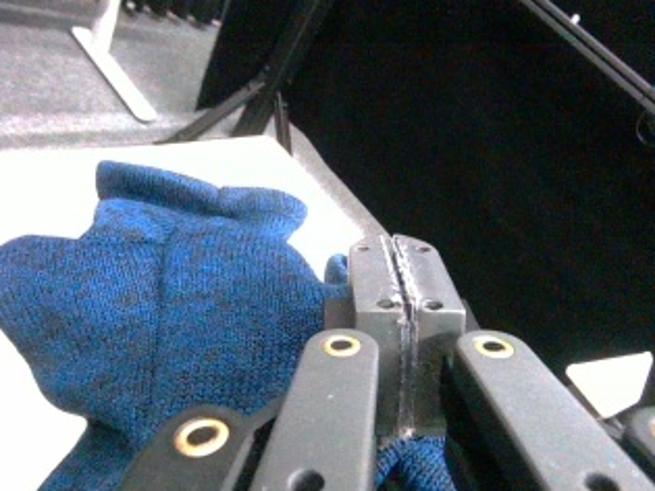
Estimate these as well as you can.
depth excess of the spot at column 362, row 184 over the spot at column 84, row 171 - 1.11 metres
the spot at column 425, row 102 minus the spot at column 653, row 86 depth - 0.39 metres
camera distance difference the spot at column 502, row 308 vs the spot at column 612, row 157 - 0.27 metres
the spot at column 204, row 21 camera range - 2.43 metres
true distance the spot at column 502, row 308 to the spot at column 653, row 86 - 0.70 metres
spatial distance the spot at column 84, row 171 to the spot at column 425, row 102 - 1.11 metres
